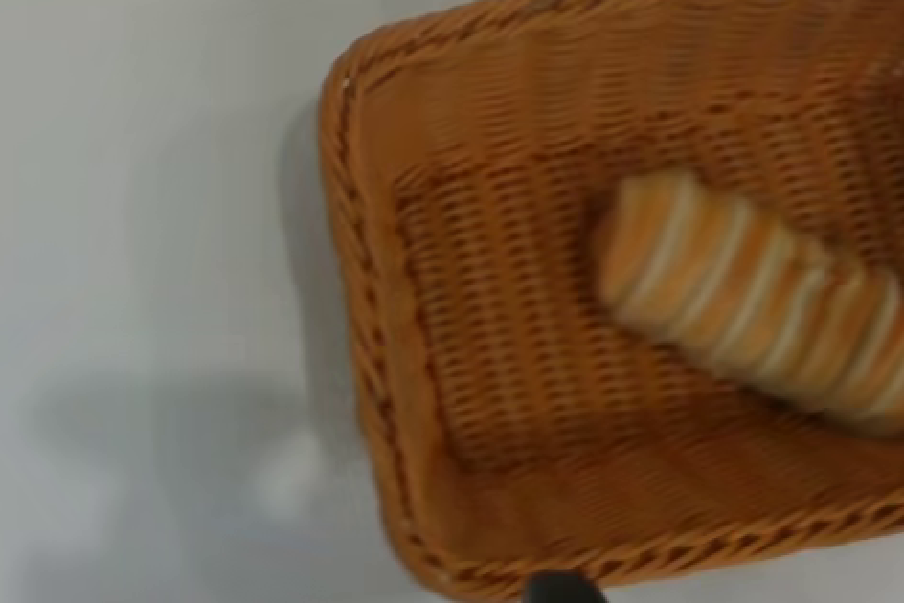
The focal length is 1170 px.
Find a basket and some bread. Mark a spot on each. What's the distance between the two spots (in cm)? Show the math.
Basket: at (368, 337), depth ≈ 39.8 cm
Bread: at (763, 303), depth ≈ 44.4 cm
Offset across the image ≈ 15.0 cm
Depth offset = 44.4 − 39.8 = 4.6 cm
Total distance = √(offset across the image² + depth offset²) = √(15.0² + 4.6²) = 15.7 cm
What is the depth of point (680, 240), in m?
0.445
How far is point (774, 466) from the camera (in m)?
0.461
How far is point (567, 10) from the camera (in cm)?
42.2
